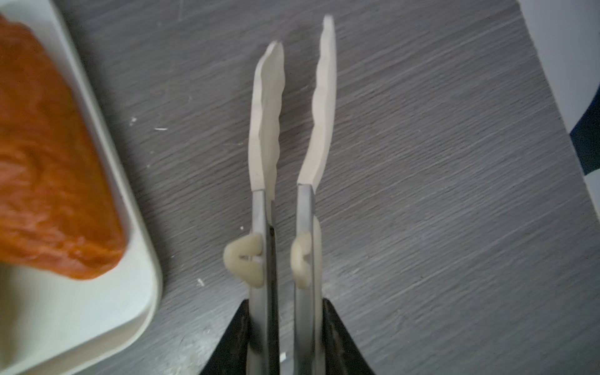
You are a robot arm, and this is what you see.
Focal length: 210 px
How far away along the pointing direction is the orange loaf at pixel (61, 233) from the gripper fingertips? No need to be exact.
2 cm or so.

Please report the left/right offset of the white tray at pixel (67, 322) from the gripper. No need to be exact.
14 cm left, roughly.

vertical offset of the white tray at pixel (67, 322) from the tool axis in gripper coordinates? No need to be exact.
It's 4 cm down in the gripper's frame.

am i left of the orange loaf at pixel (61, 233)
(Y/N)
N

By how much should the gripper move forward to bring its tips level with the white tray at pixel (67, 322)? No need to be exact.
2 cm from the fingertips.

